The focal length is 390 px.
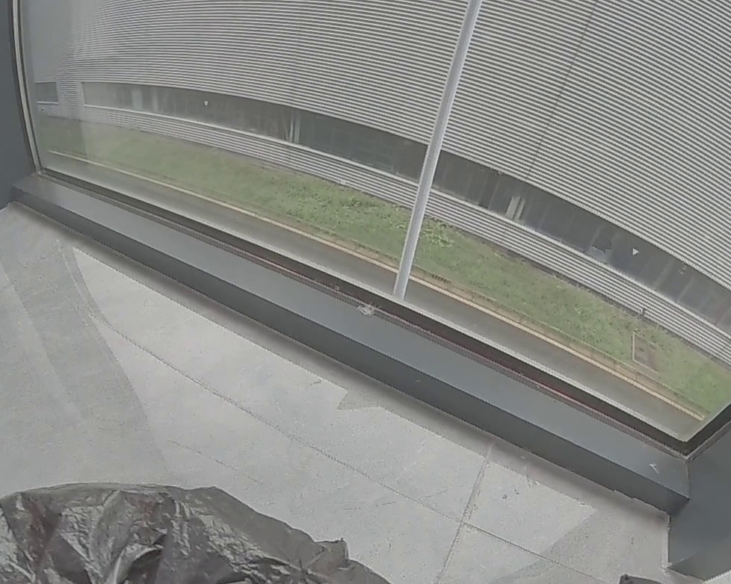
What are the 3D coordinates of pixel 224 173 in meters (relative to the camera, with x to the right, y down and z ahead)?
(-0.202, -0.173, 0.562)

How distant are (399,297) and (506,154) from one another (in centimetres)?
22.0

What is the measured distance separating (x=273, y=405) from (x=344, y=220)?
240mm

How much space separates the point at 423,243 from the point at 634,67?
11.13 inches

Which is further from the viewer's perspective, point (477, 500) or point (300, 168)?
point (300, 168)

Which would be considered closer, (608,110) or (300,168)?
(608,110)

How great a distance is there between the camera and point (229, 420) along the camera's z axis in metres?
0.404

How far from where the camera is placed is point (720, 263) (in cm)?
29.4

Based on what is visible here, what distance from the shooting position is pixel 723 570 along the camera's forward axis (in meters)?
0.240

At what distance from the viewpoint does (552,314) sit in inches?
16.30

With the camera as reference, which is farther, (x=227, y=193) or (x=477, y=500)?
(x=227, y=193)

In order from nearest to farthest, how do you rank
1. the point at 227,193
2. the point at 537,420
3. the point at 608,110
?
the point at 608,110 → the point at 537,420 → the point at 227,193

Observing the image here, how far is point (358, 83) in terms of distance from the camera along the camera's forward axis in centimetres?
41.4

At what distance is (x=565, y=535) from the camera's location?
0.323 meters

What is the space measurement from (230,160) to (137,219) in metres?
0.228

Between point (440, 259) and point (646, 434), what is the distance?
34.8 cm

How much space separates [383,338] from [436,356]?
0.068 m

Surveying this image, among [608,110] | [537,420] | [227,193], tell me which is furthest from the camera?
[227,193]

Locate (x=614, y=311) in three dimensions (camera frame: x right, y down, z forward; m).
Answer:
(0.269, 0.011, 0.375)

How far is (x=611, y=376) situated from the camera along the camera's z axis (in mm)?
403

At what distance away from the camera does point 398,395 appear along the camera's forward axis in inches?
17.95

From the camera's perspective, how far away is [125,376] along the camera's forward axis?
43.5 cm

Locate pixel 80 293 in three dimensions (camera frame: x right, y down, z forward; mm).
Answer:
(-438, -18, 548)
